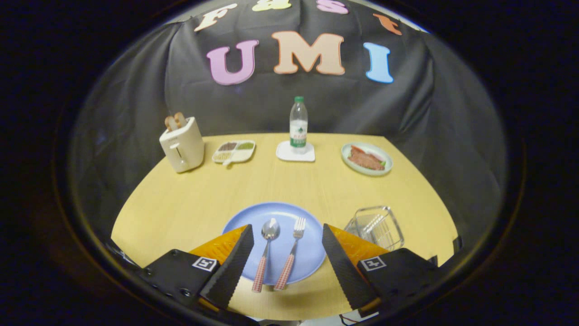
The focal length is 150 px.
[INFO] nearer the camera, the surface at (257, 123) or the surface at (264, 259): the surface at (264, 259)
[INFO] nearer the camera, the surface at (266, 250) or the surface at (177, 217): the surface at (266, 250)
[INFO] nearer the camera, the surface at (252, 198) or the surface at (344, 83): the surface at (252, 198)
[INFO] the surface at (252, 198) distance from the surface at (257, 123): 59 cm
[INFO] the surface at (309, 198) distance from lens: 36 cm
